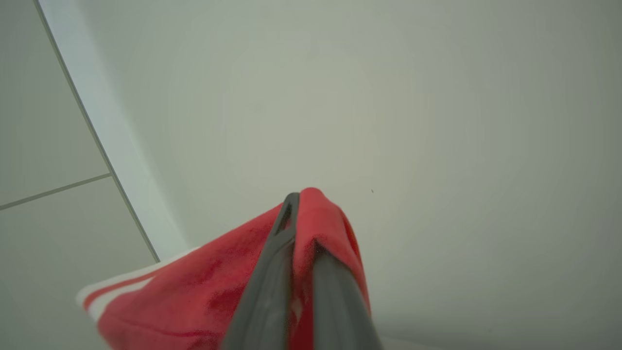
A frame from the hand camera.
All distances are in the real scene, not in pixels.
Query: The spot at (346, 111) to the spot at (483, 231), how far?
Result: 0.334 meters.
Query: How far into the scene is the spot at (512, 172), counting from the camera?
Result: 0.372 meters.
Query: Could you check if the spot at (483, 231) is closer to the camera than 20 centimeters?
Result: No.
